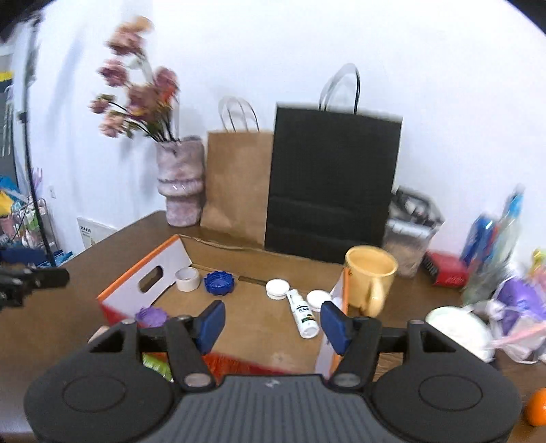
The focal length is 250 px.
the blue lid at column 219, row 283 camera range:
44.0 cm
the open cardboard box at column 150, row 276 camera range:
42.4 cm
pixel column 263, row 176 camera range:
56.9 cm
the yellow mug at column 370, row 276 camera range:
38.8 cm
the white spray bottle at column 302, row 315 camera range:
36.6 cm
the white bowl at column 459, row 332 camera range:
28.5 cm
